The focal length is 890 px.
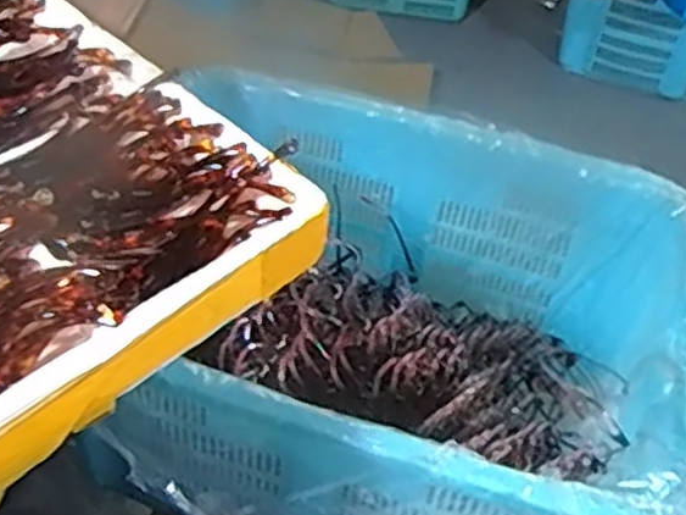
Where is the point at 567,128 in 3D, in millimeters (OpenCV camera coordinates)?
(575, -334, 2292)

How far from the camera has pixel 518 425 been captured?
37.76 inches

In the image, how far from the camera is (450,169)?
3.729 ft

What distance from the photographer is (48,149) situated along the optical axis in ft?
2.244

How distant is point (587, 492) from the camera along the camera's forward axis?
75.8 cm

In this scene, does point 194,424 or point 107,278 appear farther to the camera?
point 194,424

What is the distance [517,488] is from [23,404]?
425mm

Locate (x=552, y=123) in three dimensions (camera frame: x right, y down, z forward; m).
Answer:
(0.544, -0.351, 2.317)

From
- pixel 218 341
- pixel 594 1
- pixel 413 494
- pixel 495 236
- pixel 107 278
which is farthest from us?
pixel 594 1

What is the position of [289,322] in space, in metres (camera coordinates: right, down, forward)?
(-0.058, 0.068, 0.960)

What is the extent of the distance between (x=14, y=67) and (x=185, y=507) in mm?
443

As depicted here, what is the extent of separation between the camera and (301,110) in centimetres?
112.9

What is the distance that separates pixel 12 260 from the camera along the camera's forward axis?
0.582 m

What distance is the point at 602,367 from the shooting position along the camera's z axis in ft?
3.747

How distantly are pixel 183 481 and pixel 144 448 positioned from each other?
0.186ft

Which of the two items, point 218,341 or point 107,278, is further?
point 218,341

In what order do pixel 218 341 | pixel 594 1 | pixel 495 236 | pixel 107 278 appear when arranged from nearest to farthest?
pixel 107 278, pixel 218 341, pixel 495 236, pixel 594 1

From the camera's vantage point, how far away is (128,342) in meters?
0.538

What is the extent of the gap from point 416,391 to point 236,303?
36.7 centimetres

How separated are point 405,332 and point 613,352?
0.323m

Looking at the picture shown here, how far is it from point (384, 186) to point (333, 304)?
0.909 feet

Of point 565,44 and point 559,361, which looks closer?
point 559,361

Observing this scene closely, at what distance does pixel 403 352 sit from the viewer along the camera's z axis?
92.8 centimetres
